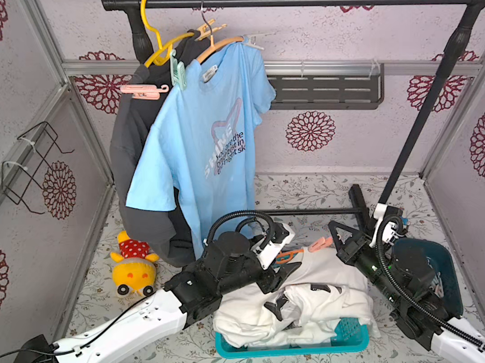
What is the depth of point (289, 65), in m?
0.933
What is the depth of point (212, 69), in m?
0.678
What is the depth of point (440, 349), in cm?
54.1
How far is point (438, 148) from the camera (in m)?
1.168
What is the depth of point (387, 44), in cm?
91.6
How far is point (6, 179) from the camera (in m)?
0.719
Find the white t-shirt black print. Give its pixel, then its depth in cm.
(325, 287), 79.7 cm
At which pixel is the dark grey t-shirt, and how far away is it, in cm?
(164, 239), 73.3 cm
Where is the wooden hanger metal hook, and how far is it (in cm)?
(214, 47), 58.7 cm
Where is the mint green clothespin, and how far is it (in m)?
(177, 67), 0.498 m
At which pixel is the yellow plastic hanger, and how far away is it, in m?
(164, 53), 0.621 m
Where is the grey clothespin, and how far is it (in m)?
(252, 41), 0.688 m
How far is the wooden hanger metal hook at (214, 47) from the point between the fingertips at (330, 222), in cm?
42.2
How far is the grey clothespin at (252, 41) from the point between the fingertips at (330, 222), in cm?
41.6
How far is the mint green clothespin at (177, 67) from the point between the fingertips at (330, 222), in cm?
44.1
